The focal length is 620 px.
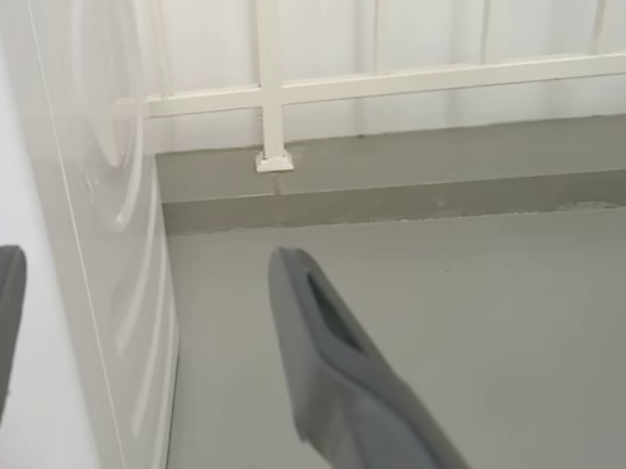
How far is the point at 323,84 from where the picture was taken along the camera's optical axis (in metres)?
1.141

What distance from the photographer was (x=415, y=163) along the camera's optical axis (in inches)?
49.48

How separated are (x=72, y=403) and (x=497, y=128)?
1.175m

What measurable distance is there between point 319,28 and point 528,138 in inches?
18.59

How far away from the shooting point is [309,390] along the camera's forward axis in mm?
89

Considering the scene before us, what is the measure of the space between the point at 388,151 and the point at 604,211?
14.36 inches

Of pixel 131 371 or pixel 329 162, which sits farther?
pixel 329 162

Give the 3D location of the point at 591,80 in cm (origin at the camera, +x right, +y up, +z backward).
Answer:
(52.8, 30.6, -137.2)

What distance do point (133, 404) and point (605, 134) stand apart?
3.734 feet

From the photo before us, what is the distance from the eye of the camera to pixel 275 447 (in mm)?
738

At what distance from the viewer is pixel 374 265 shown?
1.083m

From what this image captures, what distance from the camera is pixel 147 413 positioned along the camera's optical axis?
58.8 cm

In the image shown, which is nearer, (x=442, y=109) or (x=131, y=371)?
(x=131, y=371)

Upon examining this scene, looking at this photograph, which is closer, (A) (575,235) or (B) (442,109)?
(A) (575,235)

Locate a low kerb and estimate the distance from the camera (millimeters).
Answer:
[517,167], 1252 millimeters

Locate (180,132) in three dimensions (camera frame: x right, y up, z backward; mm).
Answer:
(-261, 203, -1210)

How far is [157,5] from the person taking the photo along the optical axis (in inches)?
41.13

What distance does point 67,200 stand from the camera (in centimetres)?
35.7
